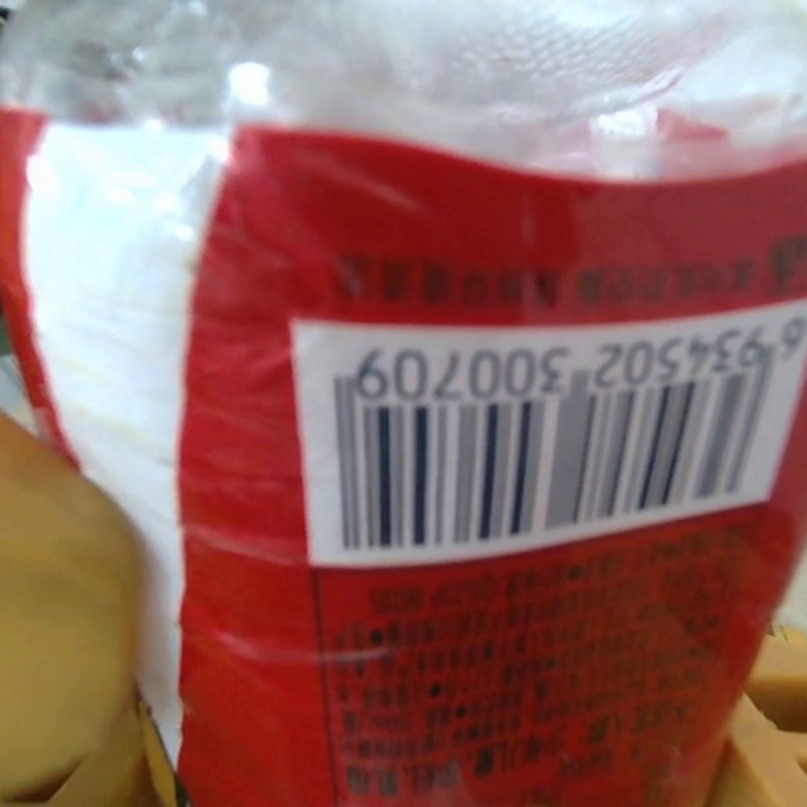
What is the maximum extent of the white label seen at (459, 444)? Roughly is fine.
about 38 millimeters
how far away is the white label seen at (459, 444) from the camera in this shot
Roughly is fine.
about 47 millimeters
